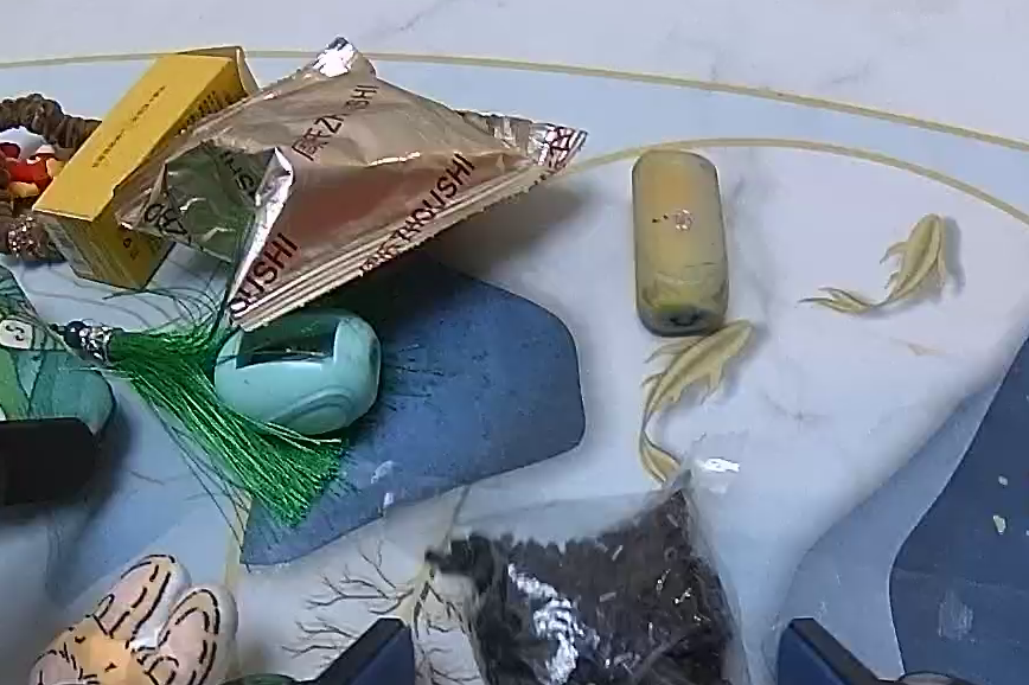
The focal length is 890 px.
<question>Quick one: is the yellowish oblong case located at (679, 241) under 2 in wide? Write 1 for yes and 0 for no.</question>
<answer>1</answer>
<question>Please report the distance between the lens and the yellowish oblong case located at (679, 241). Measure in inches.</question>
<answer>8.2 in</answer>
